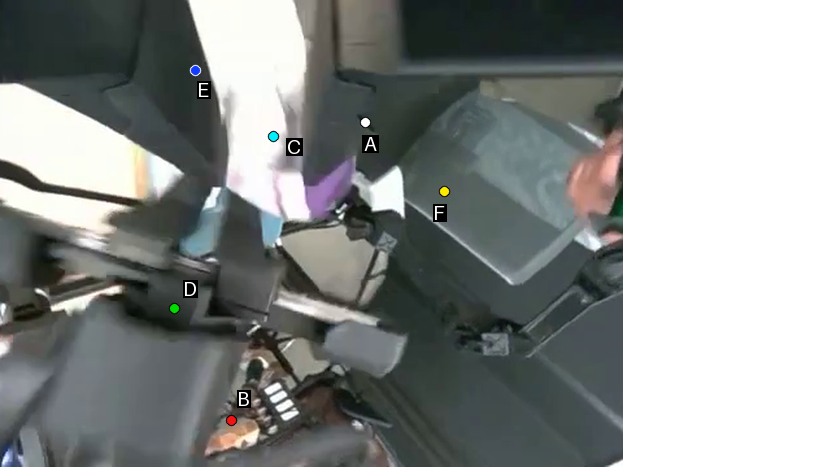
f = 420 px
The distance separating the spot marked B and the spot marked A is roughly 66 inches.
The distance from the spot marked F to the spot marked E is 53 inches.
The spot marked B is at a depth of 61 inches.
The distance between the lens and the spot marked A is 3 inches.
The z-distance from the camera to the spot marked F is 54 inches.
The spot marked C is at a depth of 5 inches.
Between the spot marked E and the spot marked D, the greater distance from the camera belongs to the spot marked D.
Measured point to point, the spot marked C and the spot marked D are 3 inches apart.
